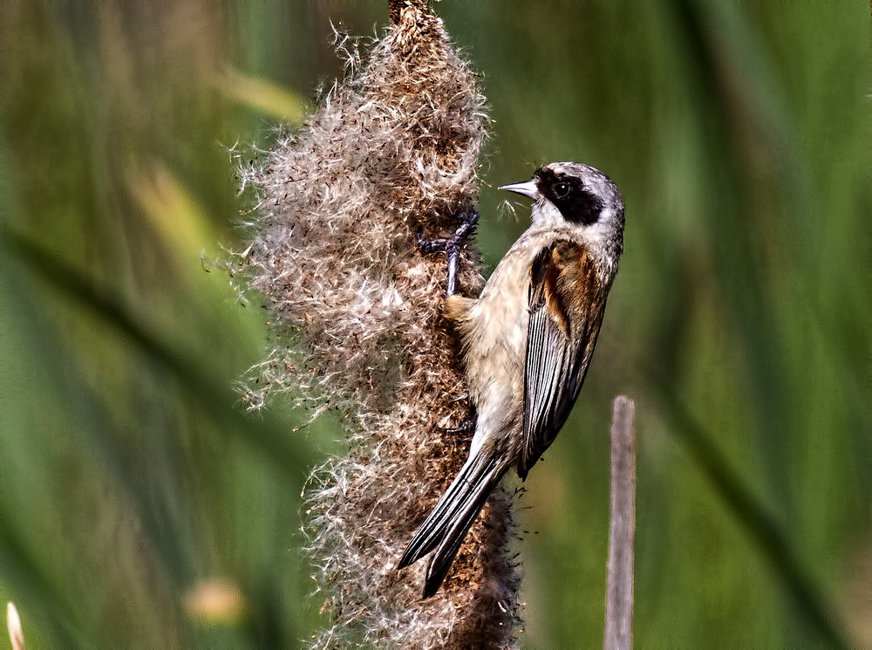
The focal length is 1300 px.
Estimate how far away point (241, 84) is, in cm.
31.1
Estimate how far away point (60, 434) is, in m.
0.319
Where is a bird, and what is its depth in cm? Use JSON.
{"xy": [526, 344], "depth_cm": 28.3}
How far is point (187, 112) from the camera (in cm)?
32.2
